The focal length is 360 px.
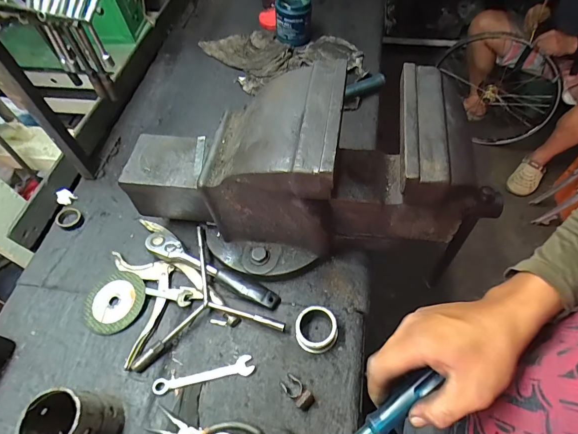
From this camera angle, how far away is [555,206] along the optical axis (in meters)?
1.539

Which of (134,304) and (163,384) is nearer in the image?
(163,384)

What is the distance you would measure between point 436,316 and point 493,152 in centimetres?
183.4

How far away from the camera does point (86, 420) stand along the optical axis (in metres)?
0.451

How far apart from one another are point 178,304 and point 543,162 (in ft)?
5.751

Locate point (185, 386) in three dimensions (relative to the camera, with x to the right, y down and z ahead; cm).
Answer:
(-14.7, 24.5, 54.0)

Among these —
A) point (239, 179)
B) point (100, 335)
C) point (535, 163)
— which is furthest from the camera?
point (535, 163)

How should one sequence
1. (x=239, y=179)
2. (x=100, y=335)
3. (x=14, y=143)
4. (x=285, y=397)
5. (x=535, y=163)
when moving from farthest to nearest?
(x=535, y=163) > (x=14, y=143) > (x=100, y=335) > (x=285, y=397) > (x=239, y=179)

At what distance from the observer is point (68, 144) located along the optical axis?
0.699 meters

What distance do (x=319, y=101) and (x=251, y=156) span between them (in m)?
0.108

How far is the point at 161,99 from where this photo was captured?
36.27 inches

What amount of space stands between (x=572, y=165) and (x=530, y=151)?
34.2 centimetres

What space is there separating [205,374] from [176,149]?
344 mm

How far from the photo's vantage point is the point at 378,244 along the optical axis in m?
0.594

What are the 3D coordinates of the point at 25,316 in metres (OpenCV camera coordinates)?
(-0.418, 0.158, 0.622)

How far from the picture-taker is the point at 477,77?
5.823 ft

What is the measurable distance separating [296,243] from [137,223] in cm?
31.8

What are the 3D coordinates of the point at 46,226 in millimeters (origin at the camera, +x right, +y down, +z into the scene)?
(-441, 18, 709)

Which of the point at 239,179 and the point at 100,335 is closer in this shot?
the point at 239,179

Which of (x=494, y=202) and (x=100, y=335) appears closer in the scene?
(x=494, y=202)

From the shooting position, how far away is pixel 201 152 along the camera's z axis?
0.578 m

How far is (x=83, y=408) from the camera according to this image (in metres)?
0.449

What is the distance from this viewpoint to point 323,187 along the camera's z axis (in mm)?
405
